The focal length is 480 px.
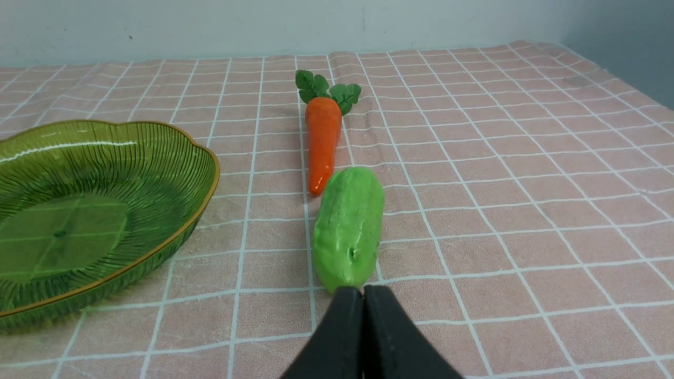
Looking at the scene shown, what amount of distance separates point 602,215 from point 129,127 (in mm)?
418

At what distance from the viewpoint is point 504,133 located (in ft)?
1.71

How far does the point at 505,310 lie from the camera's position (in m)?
0.31

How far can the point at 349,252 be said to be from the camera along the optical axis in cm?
30.1

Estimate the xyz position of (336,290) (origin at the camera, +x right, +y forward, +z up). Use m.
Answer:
(-0.002, 0.111, -0.022)

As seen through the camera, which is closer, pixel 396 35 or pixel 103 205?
pixel 103 205

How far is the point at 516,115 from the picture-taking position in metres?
0.56

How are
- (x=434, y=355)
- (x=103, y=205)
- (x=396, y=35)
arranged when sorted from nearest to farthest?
(x=434, y=355) → (x=103, y=205) → (x=396, y=35)

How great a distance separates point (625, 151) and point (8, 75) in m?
0.79

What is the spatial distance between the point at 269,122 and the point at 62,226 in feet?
0.78

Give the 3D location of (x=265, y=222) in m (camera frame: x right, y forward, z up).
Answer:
(-0.066, 0.385, -0.020)

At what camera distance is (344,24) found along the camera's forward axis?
0.72 m

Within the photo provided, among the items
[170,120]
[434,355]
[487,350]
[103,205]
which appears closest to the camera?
[434,355]

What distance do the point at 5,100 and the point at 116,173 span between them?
30.2 cm

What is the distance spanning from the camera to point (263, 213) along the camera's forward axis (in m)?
0.40

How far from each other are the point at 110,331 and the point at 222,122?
0.990ft

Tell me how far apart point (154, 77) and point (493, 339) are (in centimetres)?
58.0

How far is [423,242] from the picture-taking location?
36.4 centimetres

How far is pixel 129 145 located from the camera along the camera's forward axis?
0.43 meters

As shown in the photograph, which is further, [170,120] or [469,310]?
[170,120]

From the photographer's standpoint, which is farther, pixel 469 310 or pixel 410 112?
pixel 410 112

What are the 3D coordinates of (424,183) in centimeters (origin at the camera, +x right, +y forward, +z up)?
(7.1, 43.7, 1.4)

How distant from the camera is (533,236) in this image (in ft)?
1.22
